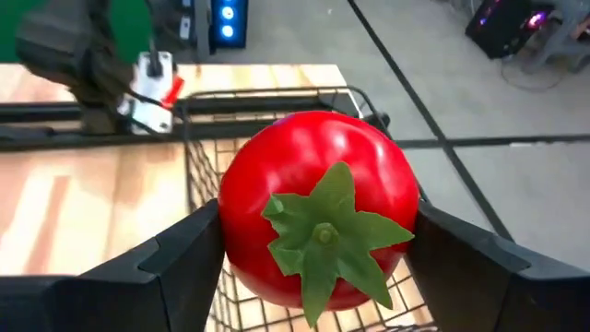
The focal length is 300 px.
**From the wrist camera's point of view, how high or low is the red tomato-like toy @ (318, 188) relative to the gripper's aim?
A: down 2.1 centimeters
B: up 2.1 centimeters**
B

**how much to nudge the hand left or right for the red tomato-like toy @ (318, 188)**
left 0.4 centimeters

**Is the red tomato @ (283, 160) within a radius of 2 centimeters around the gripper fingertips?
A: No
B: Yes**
A

